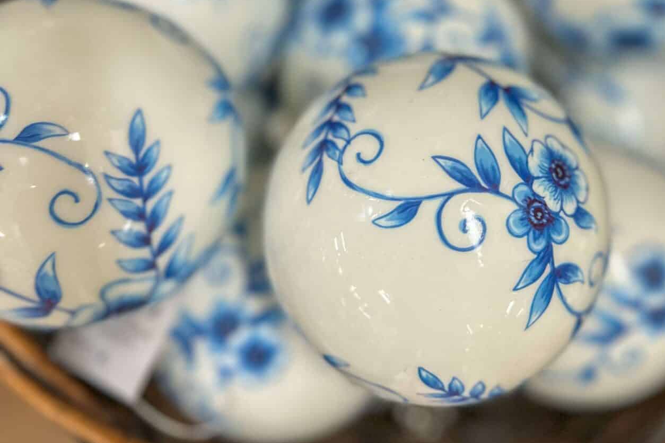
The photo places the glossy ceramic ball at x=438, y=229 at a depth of 0.334 meters.
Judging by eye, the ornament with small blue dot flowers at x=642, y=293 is 0.423 meters from the camera.
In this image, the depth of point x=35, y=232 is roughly 0.344 meters.
